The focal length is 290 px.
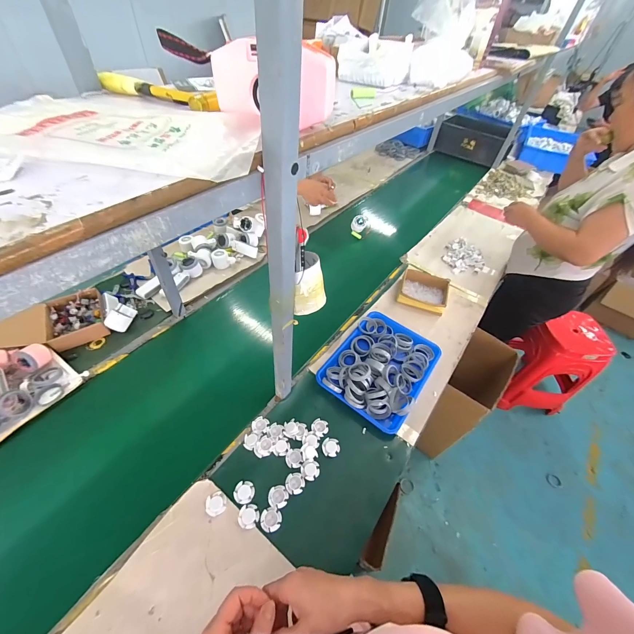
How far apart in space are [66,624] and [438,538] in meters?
1.181

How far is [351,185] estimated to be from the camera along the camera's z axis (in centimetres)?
159.0

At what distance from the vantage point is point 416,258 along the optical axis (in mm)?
1177

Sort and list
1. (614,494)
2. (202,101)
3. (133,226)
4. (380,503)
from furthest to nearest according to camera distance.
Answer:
(614,494) → (380,503) → (202,101) → (133,226)

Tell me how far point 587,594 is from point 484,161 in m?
2.085

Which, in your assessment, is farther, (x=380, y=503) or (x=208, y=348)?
(x=208, y=348)

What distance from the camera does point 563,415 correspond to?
58.12 inches

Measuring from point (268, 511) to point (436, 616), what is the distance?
0.371m

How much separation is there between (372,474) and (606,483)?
1410 mm

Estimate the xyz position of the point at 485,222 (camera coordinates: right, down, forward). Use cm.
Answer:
(79.2, -44.5, 136.5)

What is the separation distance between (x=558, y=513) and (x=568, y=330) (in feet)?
2.627

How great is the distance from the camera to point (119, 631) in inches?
18.47

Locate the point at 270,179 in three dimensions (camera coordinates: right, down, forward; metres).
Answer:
(-0.055, -0.161, 0.341)

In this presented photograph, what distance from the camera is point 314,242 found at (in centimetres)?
122.5

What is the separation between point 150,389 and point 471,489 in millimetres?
1350

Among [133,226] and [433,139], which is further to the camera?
[433,139]

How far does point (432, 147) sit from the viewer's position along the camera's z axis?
6.305ft

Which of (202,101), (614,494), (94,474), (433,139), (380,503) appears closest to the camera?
(202,101)

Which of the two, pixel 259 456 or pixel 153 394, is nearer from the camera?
pixel 259 456

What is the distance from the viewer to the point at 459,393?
1028 millimetres

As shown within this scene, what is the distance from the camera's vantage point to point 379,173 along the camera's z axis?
1676 millimetres

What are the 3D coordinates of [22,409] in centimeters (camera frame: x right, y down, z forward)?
(-68.9, 21.7, 68.0)

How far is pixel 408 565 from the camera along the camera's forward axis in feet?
3.619
